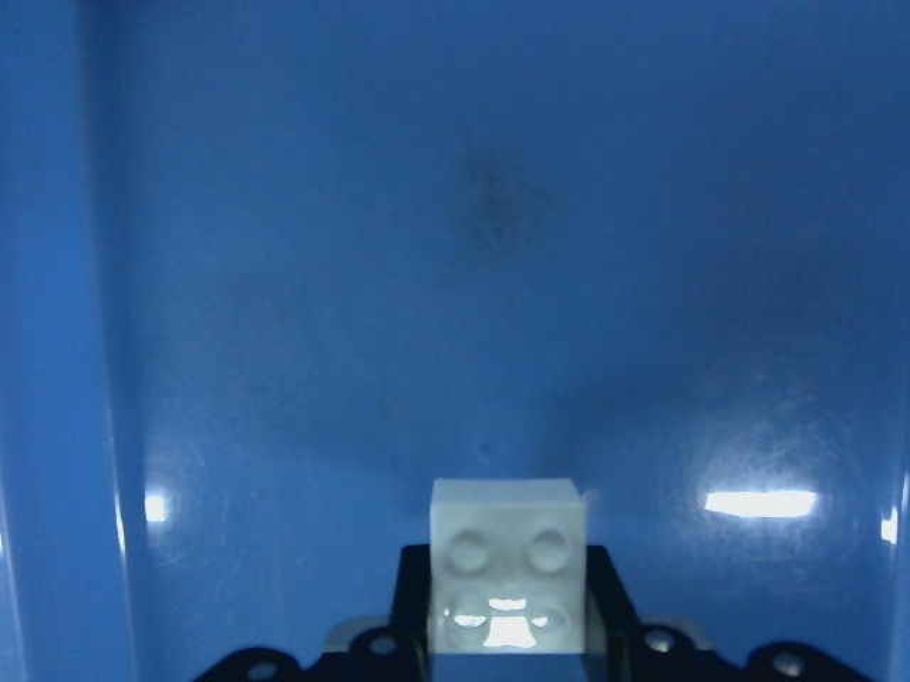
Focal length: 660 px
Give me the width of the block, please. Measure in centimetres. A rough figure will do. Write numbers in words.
Three centimetres.

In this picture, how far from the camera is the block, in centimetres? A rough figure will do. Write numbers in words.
Fourteen centimetres.

